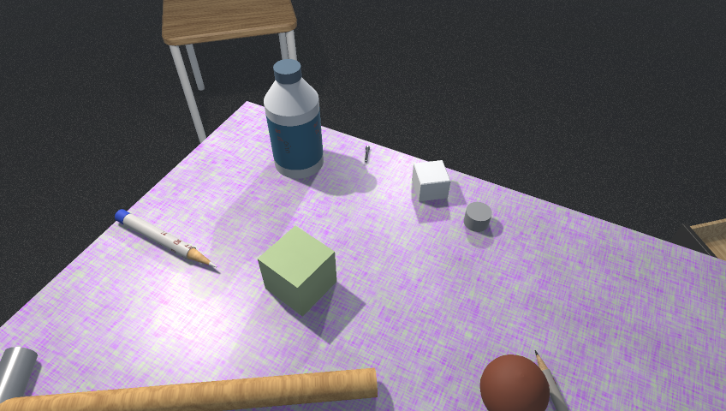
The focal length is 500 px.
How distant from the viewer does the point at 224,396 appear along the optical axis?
0.424 metres

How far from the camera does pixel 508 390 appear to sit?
15.73 inches

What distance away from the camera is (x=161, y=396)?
1.385ft

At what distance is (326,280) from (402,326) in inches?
3.50

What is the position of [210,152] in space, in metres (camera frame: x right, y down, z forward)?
(-0.203, -0.070, 0.663)

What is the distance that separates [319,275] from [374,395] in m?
0.122

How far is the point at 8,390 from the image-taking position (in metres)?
0.428

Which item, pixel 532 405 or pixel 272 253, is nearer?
pixel 532 405

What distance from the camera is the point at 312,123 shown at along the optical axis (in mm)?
580

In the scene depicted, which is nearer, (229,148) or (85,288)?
(85,288)

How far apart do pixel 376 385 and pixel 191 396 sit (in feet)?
0.516

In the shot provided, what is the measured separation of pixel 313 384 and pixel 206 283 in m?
0.173

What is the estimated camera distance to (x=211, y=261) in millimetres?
535

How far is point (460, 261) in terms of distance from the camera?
1.792 feet

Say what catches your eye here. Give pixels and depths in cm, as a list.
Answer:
- marker (161, 237): 55.0 cm
- cap (478, 217): 56.3 cm
- bottle (294, 122): 56.4 cm
- ball (514, 385): 39.9 cm

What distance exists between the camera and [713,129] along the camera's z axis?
200.3 cm

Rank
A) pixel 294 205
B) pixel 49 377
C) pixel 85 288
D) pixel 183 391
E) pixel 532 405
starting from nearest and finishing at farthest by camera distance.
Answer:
pixel 532 405 < pixel 183 391 < pixel 49 377 < pixel 85 288 < pixel 294 205

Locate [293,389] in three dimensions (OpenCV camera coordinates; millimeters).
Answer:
(-60, 157, 427)
